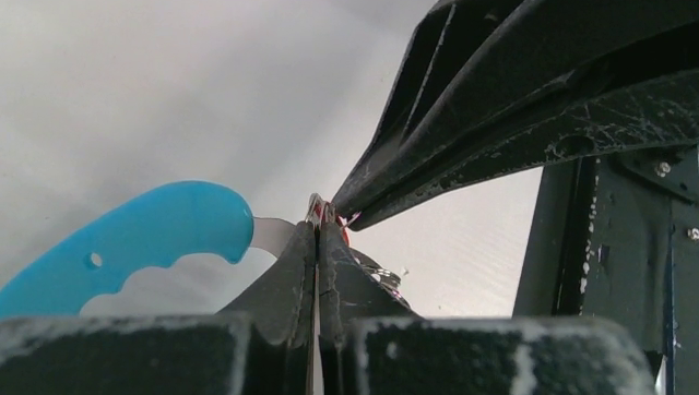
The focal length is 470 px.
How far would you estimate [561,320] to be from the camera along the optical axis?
1.39 inches

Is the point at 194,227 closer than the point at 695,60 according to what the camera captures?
No

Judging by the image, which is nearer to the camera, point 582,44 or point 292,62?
point 582,44

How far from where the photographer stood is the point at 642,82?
0.100m

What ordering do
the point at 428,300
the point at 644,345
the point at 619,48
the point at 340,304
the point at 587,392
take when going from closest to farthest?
the point at 587,392, the point at 340,304, the point at 619,48, the point at 428,300, the point at 644,345

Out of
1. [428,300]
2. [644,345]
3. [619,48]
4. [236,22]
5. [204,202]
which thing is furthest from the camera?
[236,22]

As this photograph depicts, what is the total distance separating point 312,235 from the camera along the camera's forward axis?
132mm

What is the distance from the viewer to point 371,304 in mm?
84

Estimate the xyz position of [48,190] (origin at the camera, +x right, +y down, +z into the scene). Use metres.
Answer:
(-0.166, -0.004, 0.249)

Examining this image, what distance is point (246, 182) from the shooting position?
28.5 cm

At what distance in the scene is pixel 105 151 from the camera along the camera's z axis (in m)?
0.269

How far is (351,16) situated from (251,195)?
19.4 centimetres

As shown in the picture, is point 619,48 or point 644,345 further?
point 644,345

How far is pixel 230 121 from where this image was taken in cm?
30.4

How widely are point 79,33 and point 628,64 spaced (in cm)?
32.8

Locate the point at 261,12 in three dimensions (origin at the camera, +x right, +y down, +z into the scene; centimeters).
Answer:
(-7.0, -14.6, 36.2)

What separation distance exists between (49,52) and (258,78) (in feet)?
0.447

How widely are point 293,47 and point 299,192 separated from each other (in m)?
0.127

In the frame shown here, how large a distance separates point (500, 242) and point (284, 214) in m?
0.143

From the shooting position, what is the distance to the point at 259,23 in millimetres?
356

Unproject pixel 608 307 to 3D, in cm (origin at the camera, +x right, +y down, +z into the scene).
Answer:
(16.3, 6.9, 30.8)

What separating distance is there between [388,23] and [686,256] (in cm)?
28.4

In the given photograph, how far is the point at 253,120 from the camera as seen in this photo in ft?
1.014
